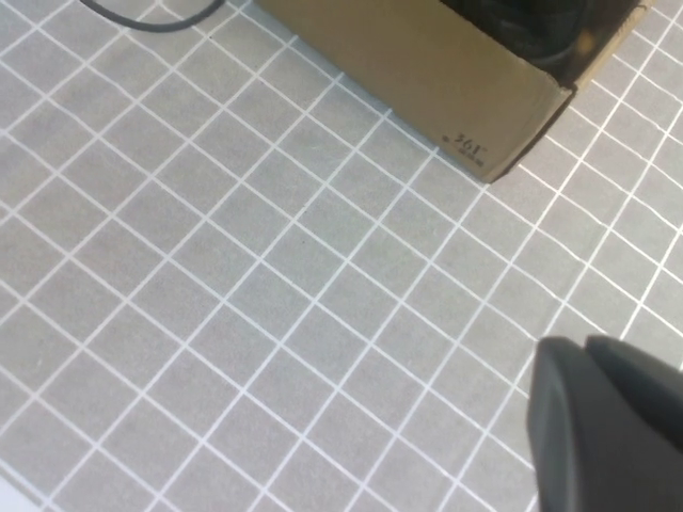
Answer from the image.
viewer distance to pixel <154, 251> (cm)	43
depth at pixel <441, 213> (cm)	48
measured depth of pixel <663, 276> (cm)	49
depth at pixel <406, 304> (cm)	45
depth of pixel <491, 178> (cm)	49
